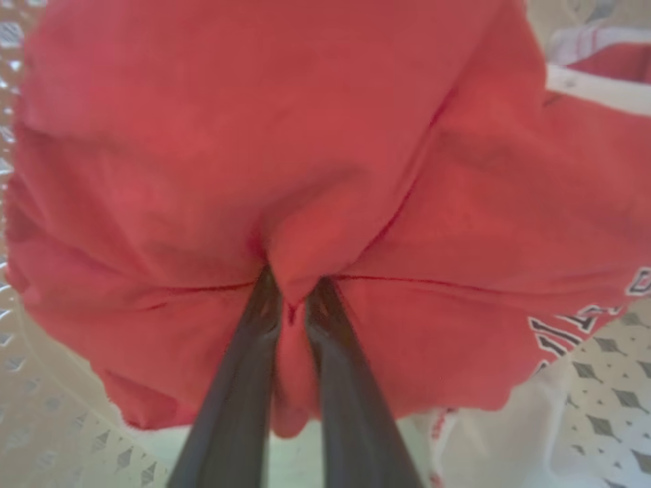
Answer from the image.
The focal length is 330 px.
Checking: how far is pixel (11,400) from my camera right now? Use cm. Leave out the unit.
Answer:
12.0
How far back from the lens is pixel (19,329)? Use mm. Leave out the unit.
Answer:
124
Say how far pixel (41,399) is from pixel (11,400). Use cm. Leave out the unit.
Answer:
1.1
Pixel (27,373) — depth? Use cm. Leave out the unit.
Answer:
12.6
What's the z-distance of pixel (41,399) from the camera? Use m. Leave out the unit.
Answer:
0.130
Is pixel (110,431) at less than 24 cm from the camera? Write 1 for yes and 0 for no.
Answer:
1
